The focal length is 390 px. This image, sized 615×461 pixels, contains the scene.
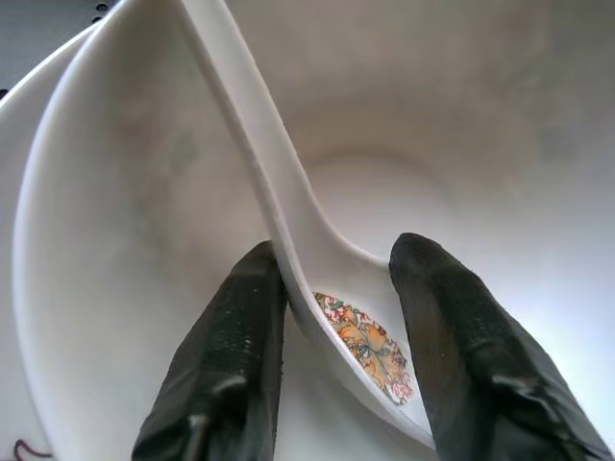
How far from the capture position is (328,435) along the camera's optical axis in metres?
0.102

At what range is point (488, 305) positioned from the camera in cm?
6.6

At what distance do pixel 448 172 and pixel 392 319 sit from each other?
5.5cm

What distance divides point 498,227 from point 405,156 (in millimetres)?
38

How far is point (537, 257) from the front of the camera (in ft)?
0.406

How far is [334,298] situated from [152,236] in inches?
2.04

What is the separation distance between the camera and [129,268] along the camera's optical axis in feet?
0.287

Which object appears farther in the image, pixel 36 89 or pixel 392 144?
pixel 392 144

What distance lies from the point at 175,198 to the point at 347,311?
5.6 centimetres

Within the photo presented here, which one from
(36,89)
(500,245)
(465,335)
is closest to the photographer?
(465,335)

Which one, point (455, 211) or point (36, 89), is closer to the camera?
point (36, 89)

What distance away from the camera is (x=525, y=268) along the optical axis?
124 mm

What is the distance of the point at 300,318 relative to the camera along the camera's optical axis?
0.083 m

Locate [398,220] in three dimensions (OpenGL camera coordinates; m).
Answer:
(0.030, 0.001, -0.125)

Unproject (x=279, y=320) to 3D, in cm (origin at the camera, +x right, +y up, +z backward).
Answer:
(-0.5, -1.8, -7.4)

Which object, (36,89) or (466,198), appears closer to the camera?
(36,89)

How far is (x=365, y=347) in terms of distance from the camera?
9.4 cm

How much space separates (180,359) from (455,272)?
0.173 ft

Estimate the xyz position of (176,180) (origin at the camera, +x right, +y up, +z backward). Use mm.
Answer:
(-29, 10, -87)

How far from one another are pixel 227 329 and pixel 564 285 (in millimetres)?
109

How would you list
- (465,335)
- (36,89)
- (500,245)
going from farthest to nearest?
(500,245) > (36,89) > (465,335)

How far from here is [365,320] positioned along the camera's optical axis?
109 millimetres

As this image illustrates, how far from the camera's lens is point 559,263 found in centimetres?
12.2
